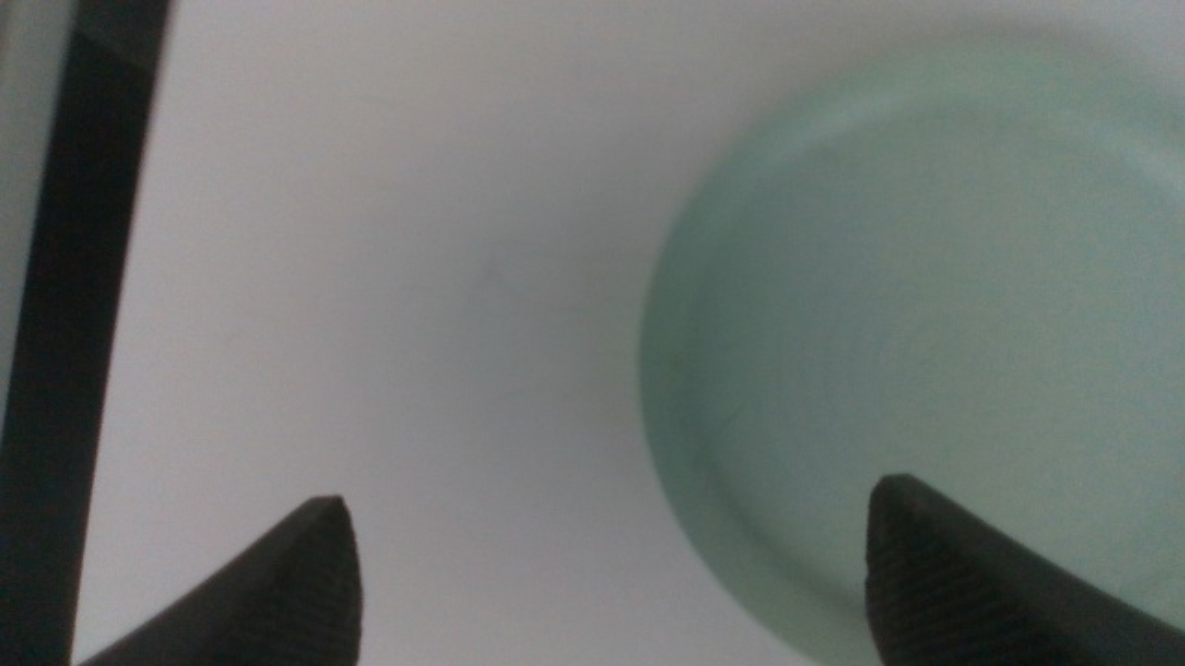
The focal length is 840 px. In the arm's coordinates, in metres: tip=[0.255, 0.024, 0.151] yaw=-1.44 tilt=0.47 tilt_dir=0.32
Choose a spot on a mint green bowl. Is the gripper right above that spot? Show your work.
Mint green bowl: at (915, 308)
Spot straight below the gripper: (657, 466)
Offset right in the picture: about 0.077 m
Offset up in the picture: about 0.043 m
Picture right, in the arm's axes = (cos(yaw), sin(yaw)) = (cos(-1.44), sin(-1.44)) = (0.130, -0.991)
Picture up, in the arm's axes = (-sin(yaw), cos(yaw)) = (0.991, 0.130)
Move = offset right * picture right + offset up * picture up = 0.077 * (0.130, -0.991) + 0.043 * (0.991, 0.130) = (0.053, -0.071) m
Goal = tip + move = (0.255, 0.024) + (0.053, -0.071) = (0.308, -0.047) m
Distance to move = sqrt(0.053^2 + (-0.071)^2) = 0.089 m
Lined up (within 0.02 m)? 0.089 >= 0.02, so no
